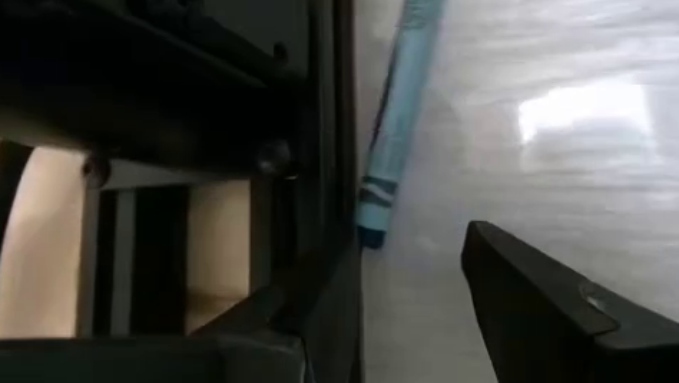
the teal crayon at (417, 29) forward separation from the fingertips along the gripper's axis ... 2 centimetres
